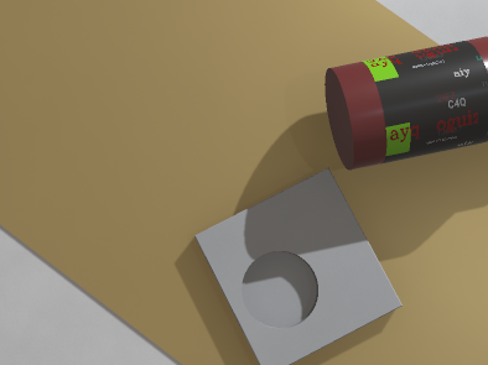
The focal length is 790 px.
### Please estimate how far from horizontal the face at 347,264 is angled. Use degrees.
Approximately 0°.

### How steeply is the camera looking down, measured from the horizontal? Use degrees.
Approximately 83°.

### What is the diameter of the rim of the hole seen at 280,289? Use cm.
Approximately 3.6 centimeters.

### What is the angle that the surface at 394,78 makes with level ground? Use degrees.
Approximately 23°.

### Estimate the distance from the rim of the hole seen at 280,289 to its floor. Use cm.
Approximately 0.7 centimeters.

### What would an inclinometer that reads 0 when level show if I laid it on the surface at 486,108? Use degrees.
Approximately 29°.

